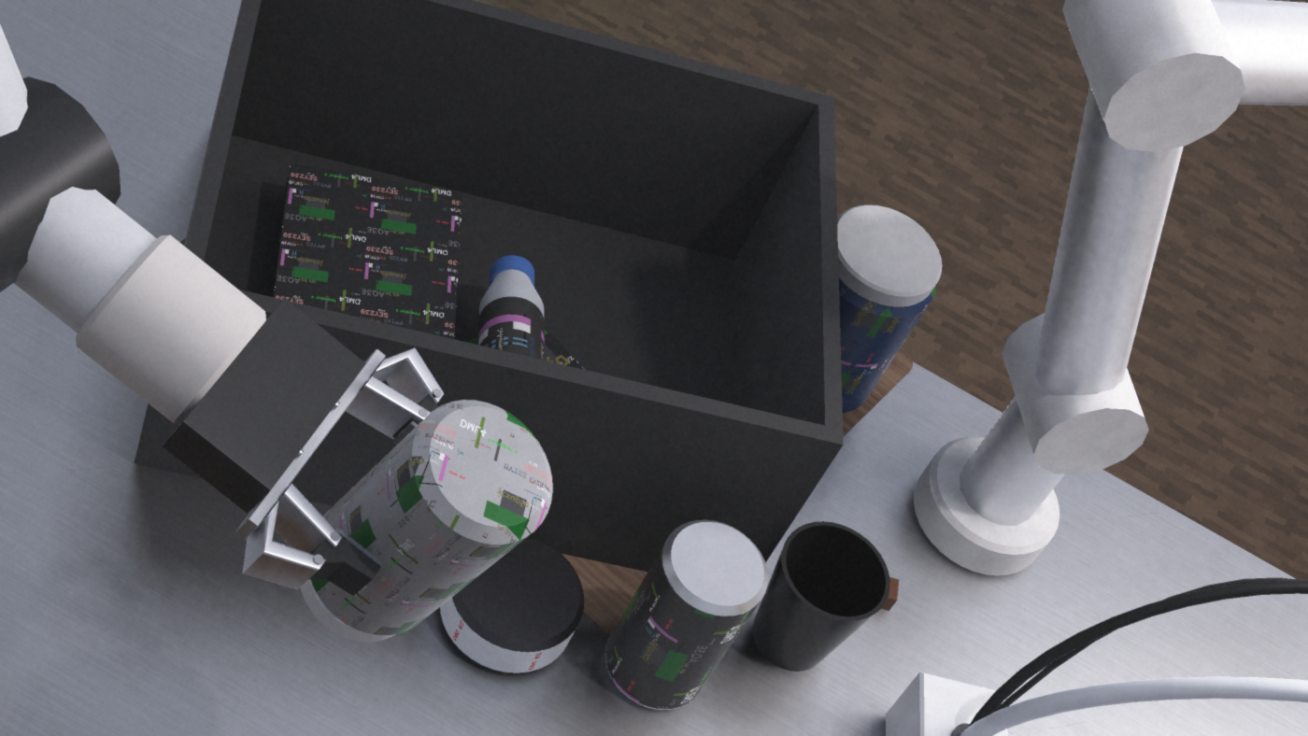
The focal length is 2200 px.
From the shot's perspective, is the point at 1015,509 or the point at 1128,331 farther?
the point at 1015,509

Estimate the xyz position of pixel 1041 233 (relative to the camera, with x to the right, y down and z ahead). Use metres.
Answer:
(0.528, -0.184, 2.998)

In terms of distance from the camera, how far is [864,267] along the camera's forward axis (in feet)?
4.79

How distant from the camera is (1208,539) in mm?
1603

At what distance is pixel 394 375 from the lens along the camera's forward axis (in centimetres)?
109.3

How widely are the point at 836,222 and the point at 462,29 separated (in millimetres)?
279

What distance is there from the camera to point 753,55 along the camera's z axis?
3033 mm

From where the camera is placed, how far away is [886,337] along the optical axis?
4.878 ft

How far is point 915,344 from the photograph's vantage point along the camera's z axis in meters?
2.79

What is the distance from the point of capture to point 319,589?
1.07 m

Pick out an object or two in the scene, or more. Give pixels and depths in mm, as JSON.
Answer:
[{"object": "can", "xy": [518, 610], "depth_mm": 1332}, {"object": "jar", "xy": [435, 517], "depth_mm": 984}]

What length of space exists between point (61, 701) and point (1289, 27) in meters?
0.78

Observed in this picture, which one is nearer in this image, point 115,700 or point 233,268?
point 115,700

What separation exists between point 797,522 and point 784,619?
0.13 metres

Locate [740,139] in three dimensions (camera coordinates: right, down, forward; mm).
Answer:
(60, -158, 1522)

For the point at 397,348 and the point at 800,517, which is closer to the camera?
the point at 397,348

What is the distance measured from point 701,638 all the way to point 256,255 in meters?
0.42

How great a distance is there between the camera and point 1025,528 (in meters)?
1.50
